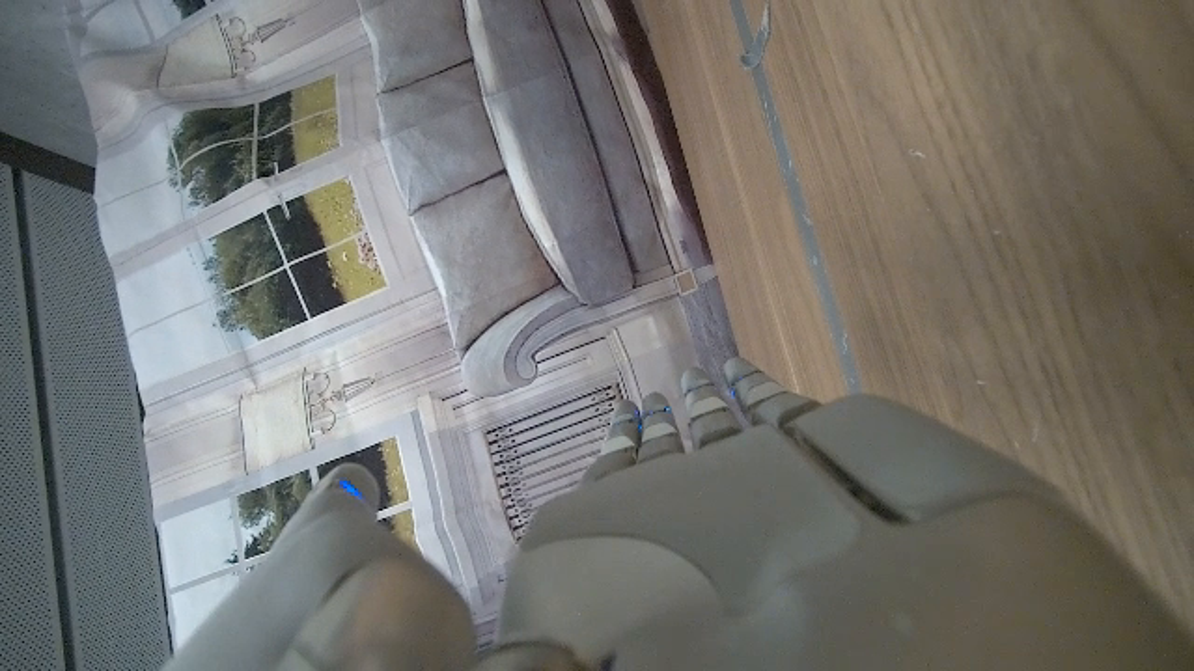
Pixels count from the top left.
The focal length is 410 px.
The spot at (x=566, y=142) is 14.4 cm above the tabletop.
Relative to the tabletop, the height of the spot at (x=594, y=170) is 11.8 cm.
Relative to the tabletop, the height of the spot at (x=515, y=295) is 26.4 cm.
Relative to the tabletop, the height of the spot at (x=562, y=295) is 20.2 cm.
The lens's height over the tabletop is 12.1 cm.
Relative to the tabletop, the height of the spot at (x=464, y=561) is 40.3 cm.
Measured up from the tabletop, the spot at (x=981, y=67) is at 0.0 cm.
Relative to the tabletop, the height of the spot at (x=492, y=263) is 28.5 cm.
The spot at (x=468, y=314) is 33.3 cm above the tabletop.
